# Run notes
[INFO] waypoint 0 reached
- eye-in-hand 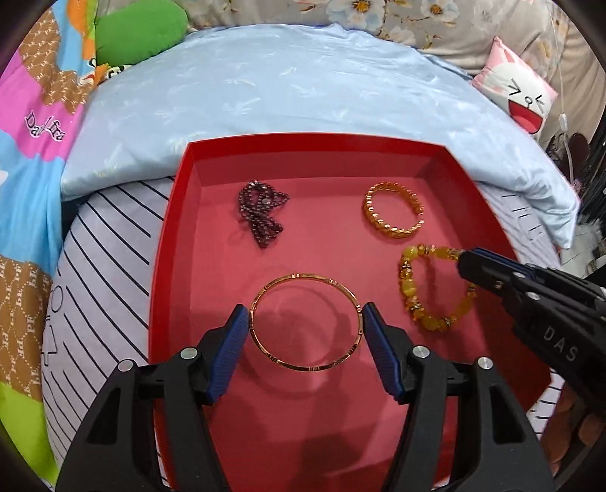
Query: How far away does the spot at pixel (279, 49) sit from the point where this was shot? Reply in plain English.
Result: Its depth is about 14.6in.
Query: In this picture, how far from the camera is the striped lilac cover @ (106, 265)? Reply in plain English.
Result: Estimated at 5.6in.
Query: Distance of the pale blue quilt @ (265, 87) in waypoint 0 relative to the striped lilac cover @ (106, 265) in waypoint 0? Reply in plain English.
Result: Close to 10.3in.
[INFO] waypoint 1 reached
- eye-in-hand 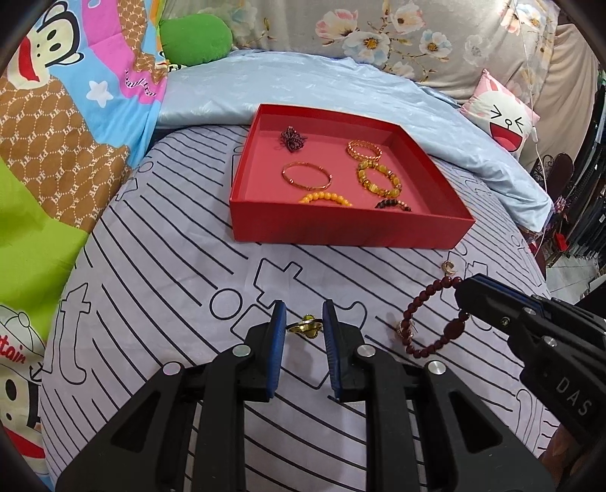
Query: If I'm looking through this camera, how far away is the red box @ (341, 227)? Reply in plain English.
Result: I'd estimate 7.6in.
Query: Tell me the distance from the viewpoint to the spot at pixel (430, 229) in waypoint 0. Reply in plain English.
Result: Its depth is about 7.4in.
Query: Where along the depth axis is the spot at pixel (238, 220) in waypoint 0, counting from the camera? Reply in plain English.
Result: Maybe 6.9in.
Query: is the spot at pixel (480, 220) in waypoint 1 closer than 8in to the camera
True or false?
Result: False.
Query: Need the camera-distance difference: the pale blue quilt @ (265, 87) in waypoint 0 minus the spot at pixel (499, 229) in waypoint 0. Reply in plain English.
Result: About 3.9in further away.
